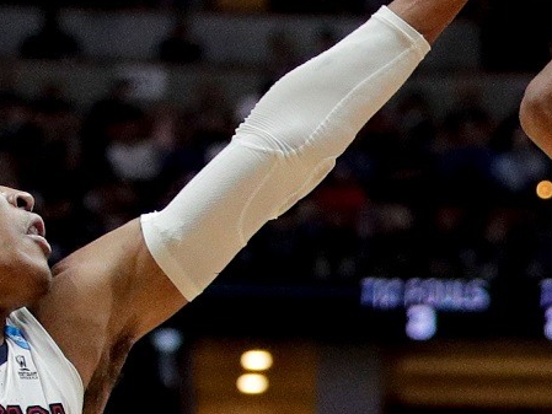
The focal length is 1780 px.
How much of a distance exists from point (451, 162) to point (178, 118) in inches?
111

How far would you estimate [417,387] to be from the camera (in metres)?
20.3

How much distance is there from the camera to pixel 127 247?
367 centimetres

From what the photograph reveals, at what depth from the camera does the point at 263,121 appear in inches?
142

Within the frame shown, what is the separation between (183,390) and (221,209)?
47.9 feet

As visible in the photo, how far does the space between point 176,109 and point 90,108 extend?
2.92 feet

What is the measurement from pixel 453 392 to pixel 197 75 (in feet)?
15.4

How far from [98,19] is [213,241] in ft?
55.1

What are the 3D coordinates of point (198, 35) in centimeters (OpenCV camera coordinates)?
(-88, -196, 2036)

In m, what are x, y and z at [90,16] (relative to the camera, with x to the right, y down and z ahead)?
(-2.07, -2.14, 20.18)

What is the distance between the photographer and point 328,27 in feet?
65.7

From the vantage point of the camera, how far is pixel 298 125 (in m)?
3.59

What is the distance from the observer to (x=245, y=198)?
358cm

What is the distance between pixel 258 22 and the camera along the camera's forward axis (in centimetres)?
2037

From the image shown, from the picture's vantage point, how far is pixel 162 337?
54.9 ft

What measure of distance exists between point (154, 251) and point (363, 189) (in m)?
13.5

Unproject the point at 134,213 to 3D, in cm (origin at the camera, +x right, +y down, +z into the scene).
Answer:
(-126, 5, 1619)

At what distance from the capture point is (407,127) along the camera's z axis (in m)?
17.9
